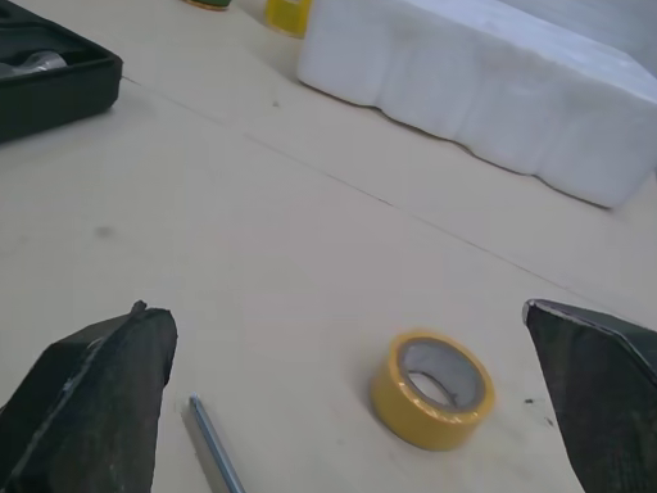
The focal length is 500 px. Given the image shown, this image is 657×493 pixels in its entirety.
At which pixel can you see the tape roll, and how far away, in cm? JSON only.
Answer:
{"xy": [433, 390], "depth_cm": 19.8}

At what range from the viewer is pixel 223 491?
14.7 cm

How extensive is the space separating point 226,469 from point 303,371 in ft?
0.169

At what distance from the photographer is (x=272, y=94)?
1.367 ft

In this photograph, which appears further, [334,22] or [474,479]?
[334,22]

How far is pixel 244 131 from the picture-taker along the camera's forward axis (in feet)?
1.138

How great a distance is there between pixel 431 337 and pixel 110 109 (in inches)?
9.56

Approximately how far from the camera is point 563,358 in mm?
87

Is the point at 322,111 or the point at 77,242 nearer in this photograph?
the point at 77,242

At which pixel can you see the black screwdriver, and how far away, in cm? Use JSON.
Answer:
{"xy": [231, 487], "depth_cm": 14.7}

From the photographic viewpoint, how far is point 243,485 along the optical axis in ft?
0.491

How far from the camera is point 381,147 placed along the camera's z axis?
0.398m

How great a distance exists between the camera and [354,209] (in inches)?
12.13

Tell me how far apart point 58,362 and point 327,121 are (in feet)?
1.187

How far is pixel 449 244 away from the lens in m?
0.311

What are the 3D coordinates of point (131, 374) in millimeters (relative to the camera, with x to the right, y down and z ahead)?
(-30, 19, 75)

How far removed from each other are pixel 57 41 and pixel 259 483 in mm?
297

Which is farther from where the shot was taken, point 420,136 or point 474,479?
point 420,136

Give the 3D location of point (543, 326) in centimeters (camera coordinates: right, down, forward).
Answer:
(4.0, 1.5, 9.4)
